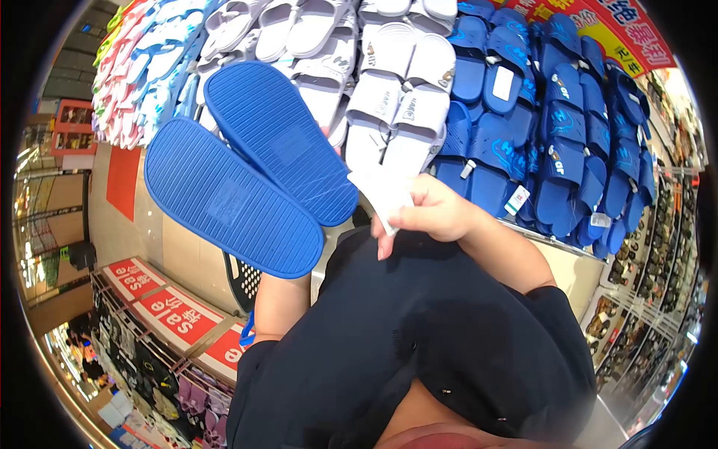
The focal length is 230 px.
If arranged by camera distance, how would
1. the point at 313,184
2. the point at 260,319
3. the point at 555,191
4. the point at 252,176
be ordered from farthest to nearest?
the point at 555,191, the point at 260,319, the point at 313,184, the point at 252,176

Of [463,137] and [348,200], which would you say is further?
[463,137]

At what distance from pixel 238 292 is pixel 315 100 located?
0.856 meters

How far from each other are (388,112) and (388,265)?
0.996 ft

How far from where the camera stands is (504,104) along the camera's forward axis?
0.420 m

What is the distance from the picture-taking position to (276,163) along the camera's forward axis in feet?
0.775

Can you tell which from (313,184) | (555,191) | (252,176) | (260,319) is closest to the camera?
(252,176)

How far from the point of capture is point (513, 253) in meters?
0.261

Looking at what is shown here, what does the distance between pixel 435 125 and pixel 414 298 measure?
328 mm

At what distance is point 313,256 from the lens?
0.244 m

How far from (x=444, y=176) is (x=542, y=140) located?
11.56 inches

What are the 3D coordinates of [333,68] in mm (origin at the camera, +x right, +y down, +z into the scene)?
(-62, -307, 376)

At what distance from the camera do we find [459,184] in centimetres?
51.7

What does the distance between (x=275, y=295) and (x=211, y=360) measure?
1.305 metres

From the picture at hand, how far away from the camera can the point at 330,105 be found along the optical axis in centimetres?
41.5

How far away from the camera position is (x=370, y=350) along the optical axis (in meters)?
0.199

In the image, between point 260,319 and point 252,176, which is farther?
point 260,319

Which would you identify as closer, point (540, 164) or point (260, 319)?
point (260, 319)

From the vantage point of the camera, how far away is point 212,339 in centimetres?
115.5

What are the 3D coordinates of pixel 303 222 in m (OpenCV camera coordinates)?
(-0.065, -0.002, 0.242)

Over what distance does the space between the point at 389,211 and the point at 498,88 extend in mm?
469

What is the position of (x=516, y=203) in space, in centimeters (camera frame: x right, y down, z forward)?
(42.0, -5.8, 53.8)

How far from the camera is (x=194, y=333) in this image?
1.118 meters
